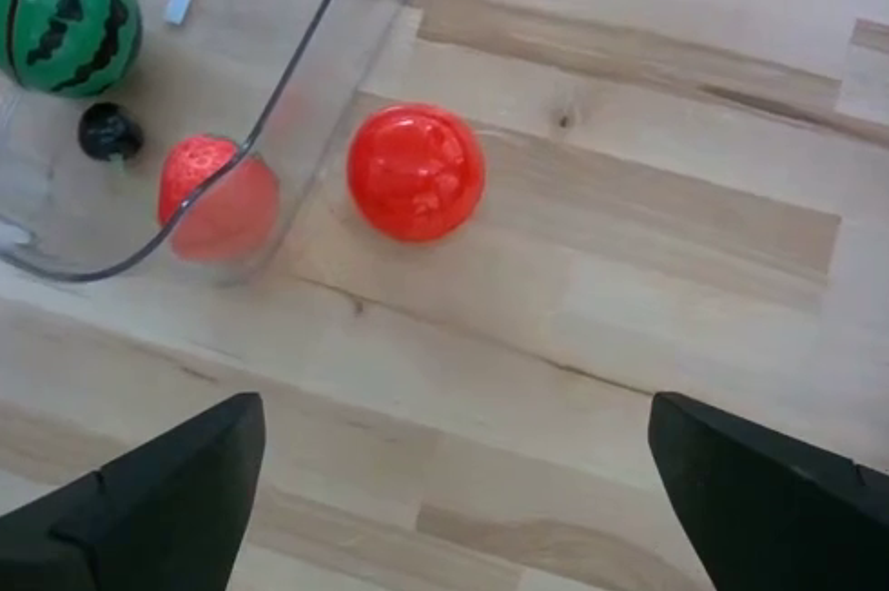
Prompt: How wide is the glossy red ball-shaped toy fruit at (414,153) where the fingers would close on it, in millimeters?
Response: About 52 mm.

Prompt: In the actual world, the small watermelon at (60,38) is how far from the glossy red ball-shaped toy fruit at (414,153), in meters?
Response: Around 0.137 m, point to point.

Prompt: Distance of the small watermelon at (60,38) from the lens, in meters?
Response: Roughly 0.216 m from the viewpoint.

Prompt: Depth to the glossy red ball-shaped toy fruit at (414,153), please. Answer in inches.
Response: Around 8.7 in.

